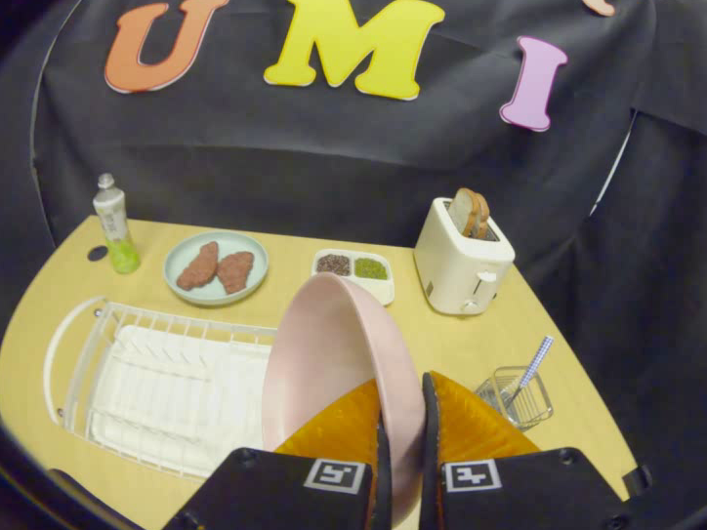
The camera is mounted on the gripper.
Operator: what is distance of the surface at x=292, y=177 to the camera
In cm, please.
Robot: 72.6 cm
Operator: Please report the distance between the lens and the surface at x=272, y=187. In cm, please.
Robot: 73.8 cm
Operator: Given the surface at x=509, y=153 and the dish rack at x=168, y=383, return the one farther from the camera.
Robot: The surface at x=509, y=153
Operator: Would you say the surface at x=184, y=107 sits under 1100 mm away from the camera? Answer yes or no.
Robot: Yes
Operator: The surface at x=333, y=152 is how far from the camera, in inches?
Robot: 27.4 in
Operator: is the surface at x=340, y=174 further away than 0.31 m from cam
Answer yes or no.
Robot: Yes
